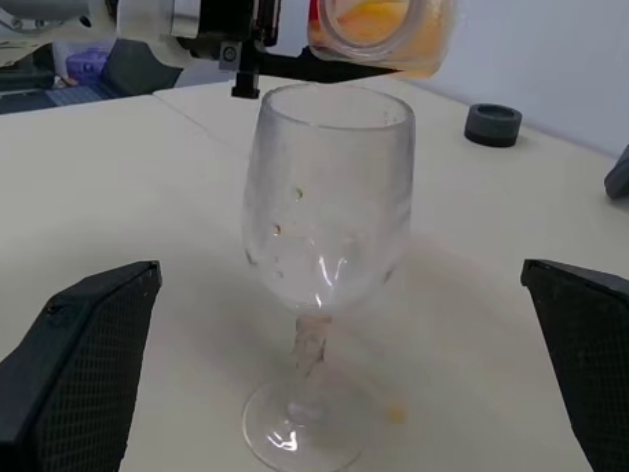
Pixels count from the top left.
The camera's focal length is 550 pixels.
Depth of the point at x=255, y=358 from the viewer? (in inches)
12.5 inches

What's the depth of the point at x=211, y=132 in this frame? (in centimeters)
62.2 centimeters

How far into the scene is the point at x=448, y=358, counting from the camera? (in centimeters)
33.2 centimeters

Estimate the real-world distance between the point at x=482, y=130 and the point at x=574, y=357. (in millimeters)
582 millimeters

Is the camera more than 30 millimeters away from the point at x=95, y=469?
yes

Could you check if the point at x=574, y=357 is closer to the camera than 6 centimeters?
no

